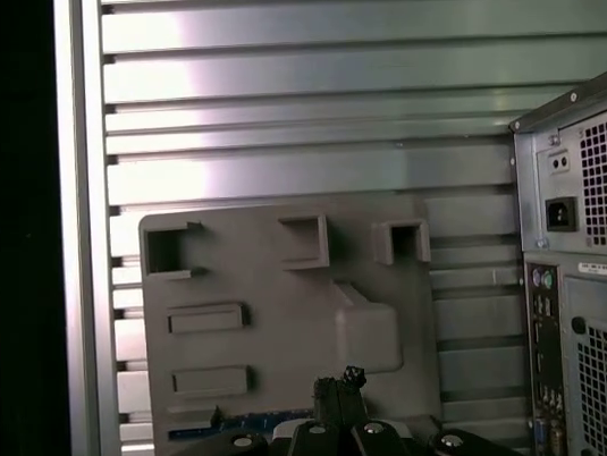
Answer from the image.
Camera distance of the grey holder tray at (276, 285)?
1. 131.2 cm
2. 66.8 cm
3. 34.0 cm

3.

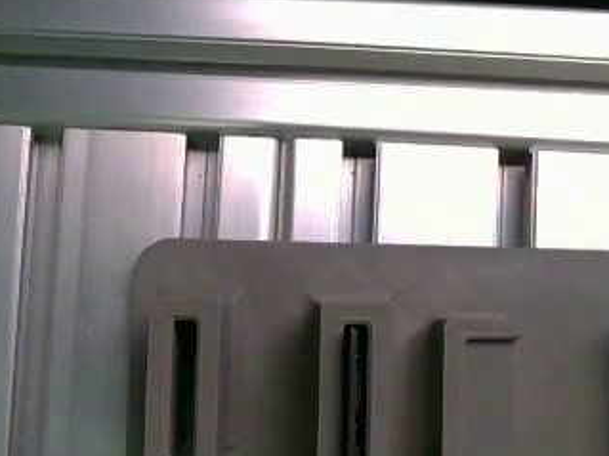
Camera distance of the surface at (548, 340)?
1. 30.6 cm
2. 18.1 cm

2.

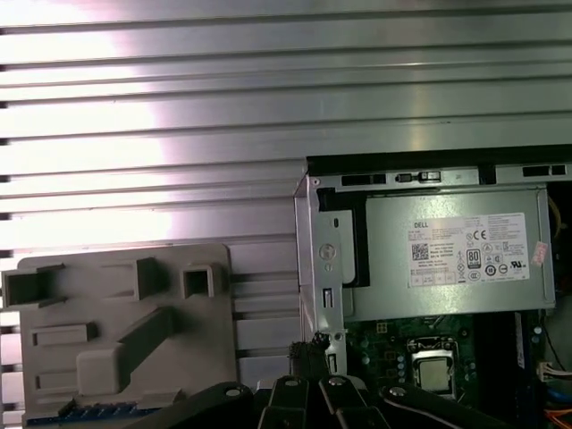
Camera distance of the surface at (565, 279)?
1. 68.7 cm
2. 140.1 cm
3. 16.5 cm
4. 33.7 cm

4.

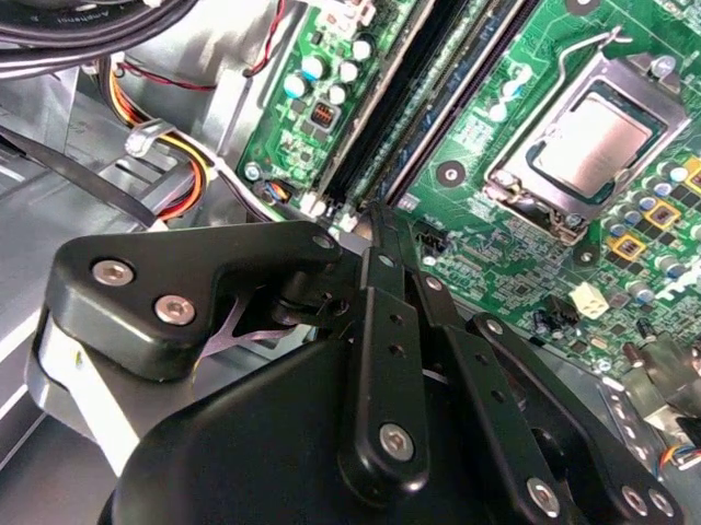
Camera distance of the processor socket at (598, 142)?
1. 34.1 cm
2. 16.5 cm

2.

